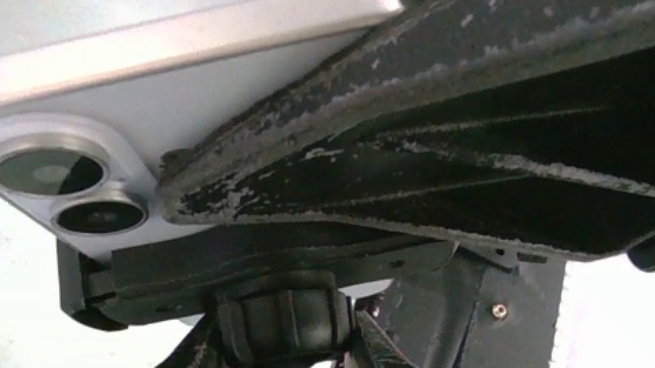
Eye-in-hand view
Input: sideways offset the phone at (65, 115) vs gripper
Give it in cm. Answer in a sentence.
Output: The left/right gap between the gripper fingers and the phone at (65, 115) measures 2.6 cm to the left.
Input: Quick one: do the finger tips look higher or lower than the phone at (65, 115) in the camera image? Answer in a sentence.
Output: The finger tips are lower in the camera image.
